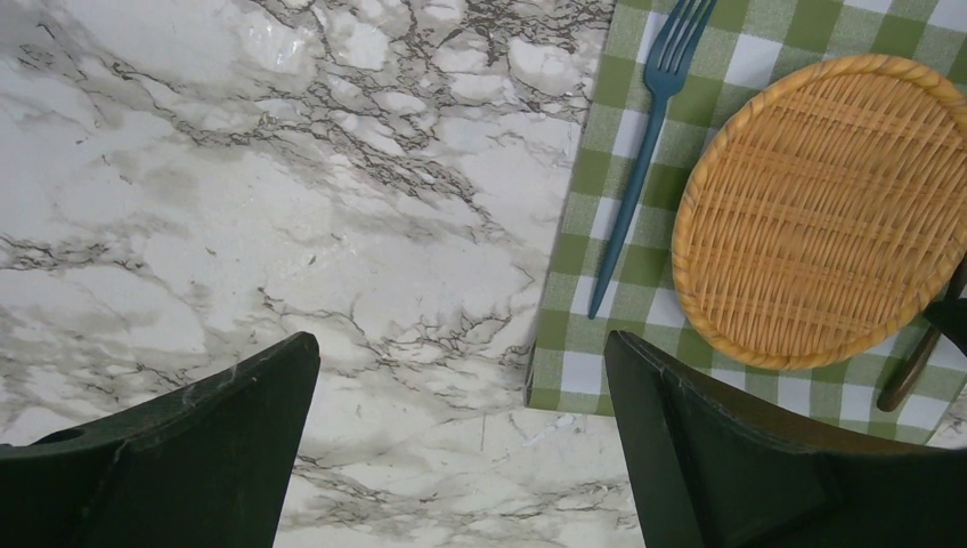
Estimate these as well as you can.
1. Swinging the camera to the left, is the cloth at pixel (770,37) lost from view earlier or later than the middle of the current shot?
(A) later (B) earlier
(B) earlier
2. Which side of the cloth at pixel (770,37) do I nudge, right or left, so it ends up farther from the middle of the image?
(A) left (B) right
(A) left
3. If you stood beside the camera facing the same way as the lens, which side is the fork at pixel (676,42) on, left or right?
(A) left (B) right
(B) right
